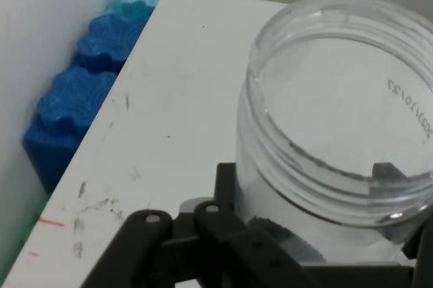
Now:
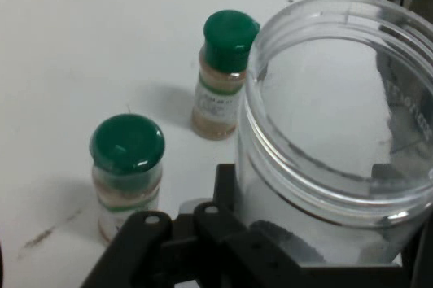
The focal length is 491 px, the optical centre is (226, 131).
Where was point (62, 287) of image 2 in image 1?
out of view
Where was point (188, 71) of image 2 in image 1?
hidden
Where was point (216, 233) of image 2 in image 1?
on the gripper
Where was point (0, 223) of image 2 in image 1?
out of view
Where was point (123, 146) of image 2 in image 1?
out of view
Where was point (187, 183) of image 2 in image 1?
out of view
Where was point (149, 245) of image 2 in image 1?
on the gripper
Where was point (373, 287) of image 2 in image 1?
on the gripper
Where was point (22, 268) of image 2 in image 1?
out of view
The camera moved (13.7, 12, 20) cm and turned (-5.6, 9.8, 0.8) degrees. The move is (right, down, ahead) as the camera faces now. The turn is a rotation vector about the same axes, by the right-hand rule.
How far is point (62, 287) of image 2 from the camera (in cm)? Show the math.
Same point in image 1: out of view, so can't triangulate
Estimated depth: about 30.2 cm
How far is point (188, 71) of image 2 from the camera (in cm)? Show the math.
Same point in image 1: hidden, so can't triangulate
Estimated depth: about 41.4 cm
